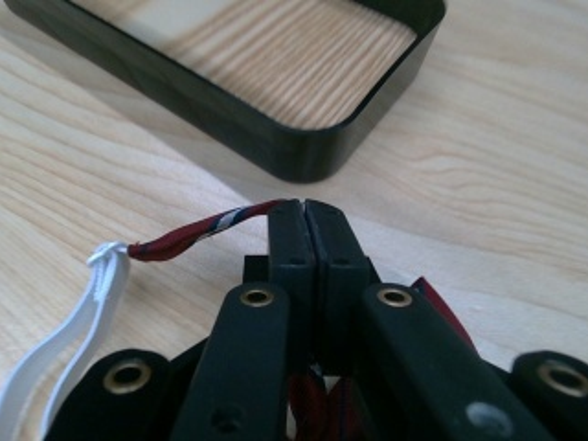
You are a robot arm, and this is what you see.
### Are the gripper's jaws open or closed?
The jaws are closed.

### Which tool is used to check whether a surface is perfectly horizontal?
A spirit level

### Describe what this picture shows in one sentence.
A black gripper pinches a dark red striped piece of fabric with a white strap attached, above a pale wood-grain surface with a dark rounded tray on it.

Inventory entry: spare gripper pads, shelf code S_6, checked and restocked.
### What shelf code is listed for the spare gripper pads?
The shelf code is S_6.

### Compute the norm of the vector from point <276, 87> to the black tray at <248, 111>. No need to be exact. Say it as you would aloud.
Four centimetres.

### Give an estimate of the distance between point <568, 247> and point <103, 401>. No need to be exact. Say it as you would aloud.
Fifteen centimetres.

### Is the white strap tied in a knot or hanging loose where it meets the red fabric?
It is tied in a knot there.

### From this vantage point, how far off is the black tray at <248, 111>? No need to be exact. Say it as you would aloud.
Thirteen centimetres.

